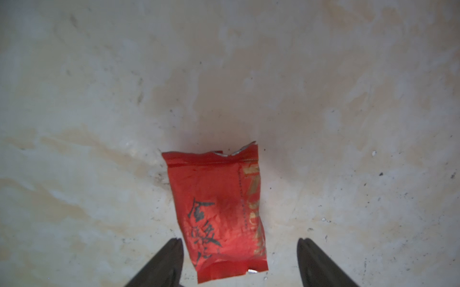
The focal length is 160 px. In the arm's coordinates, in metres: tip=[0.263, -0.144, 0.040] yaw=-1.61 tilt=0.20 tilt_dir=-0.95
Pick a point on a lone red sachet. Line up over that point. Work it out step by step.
Lone red sachet: at (219, 211)
Going straight down, the gripper lands at: (234, 236)
Offset right in the picture ≈ -0.009 m
Offset up in the picture ≈ 0.017 m
Picture right, in the arm's axes = (cos(yaw), sin(yaw)) = (cos(-1.61), sin(-1.61)) = (-0.039, -0.999)
Picture up, in the arm's axes = (-sin(yaw), cos(yaw)) = (0.999, -0.039)
Move = offset right × picture right + offset up × picture up = -0.009 × (-0.039, -0.999) + 0.017 × (0.999, -0.039) = (0.017, 0.008) m
Goal = tip + move = (0.263, -0.144) + (0.017, 0.008) = (0.280, -0.136) m
Distance to move = √(0.017² + 0.008²) = 0.019 m
Lined up before moving (within 0.02 m)? 0.019 < 0.02, so yes
